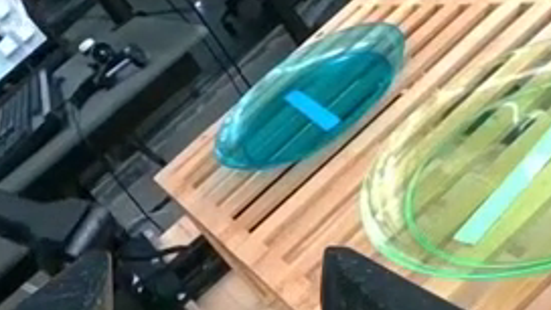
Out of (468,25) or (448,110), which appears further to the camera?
(468,25)

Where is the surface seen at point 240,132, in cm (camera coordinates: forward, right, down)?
(51.2, -2.9, -1.7)

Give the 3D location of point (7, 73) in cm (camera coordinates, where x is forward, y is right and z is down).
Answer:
(305.0, -130.2, -39.8)

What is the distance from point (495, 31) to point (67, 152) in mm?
692

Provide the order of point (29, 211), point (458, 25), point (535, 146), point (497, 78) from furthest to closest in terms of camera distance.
point (29, 211), point (458, 25), point (497, 78), point (535, 146)

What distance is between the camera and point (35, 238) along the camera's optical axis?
0.634 meters

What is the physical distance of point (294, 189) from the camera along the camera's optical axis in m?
0.427

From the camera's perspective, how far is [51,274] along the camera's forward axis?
2.099 feet

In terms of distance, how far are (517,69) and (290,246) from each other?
5.88 inches

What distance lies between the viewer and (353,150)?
0.420 m

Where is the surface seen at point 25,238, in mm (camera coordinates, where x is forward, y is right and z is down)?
(647, -257, 86)

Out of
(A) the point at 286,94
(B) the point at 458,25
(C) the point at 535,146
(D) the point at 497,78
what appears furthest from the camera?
(A) the point at 286,94

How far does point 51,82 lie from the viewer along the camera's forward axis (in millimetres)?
1310

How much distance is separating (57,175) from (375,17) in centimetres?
59.0

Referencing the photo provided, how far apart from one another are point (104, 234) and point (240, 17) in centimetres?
344.3

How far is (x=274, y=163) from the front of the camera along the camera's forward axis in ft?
1.509

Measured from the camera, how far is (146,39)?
45.18 inches

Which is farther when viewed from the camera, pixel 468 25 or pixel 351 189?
pixel 468 25

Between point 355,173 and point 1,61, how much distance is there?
9.845 feet

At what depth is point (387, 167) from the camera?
14.03 inches

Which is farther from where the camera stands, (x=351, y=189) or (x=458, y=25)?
(x=458, y=25)

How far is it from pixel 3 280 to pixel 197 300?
42.8cm

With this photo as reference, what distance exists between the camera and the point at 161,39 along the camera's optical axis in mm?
1102
